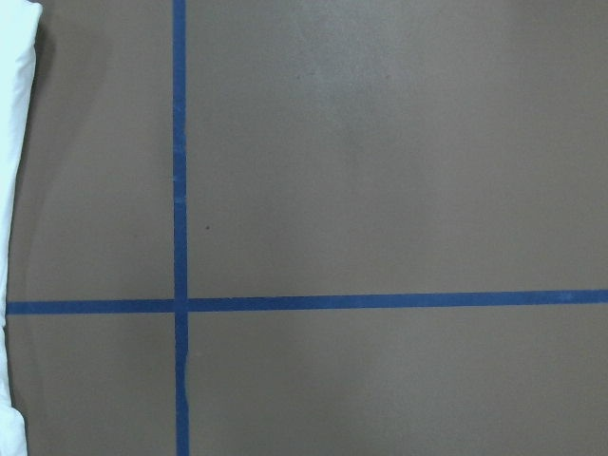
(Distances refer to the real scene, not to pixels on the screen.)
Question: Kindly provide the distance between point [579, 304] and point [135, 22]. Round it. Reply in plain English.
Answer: About 39 cm, straight-line.

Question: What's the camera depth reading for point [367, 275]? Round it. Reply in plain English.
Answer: The camera is 32 cm from point [367, 275].

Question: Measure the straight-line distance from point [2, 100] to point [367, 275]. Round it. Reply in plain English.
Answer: Close to 29 cm.

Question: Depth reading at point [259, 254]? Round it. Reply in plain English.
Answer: 32 cm.

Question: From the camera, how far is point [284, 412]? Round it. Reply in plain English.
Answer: Depth: 32 cm.

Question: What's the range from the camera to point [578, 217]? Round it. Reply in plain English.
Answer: Roughly 32 cm.

